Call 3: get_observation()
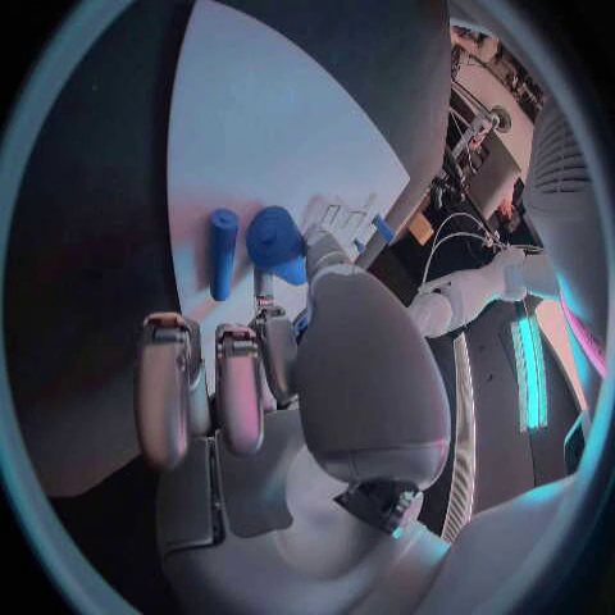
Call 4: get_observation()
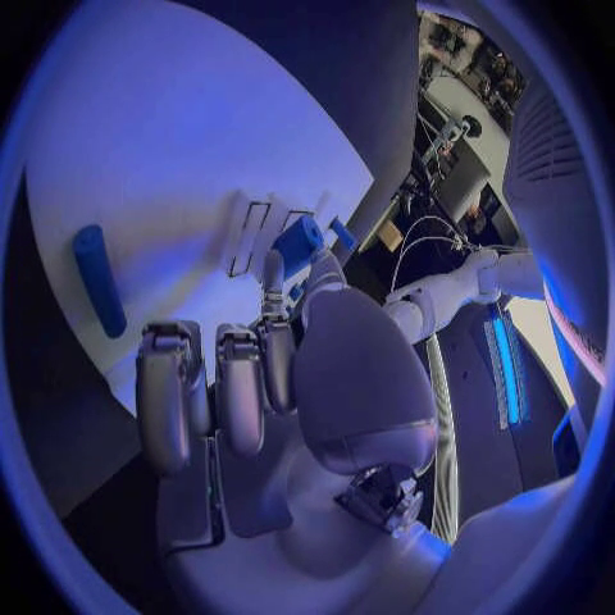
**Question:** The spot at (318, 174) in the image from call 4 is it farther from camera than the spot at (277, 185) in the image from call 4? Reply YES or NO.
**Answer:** YES

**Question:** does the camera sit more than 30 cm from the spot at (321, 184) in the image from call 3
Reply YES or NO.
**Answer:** NO

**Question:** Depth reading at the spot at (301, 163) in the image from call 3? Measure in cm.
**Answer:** It's roughly 9.7 cm from the lens.

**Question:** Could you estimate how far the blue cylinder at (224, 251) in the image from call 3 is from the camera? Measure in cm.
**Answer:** 8.3 cm from the camera.

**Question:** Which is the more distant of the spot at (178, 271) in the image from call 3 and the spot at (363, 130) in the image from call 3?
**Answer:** That would be the spot at (363, 130) in the image from call 3.

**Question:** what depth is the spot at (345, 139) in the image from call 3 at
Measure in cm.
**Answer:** Maybe 10.2 cm.

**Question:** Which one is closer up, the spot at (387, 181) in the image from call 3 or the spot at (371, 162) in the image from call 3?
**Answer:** Looks like the spot at (371, 162) in the image from call 3.

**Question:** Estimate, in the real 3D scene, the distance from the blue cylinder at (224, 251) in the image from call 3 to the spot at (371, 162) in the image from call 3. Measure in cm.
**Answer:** 16.1 cm

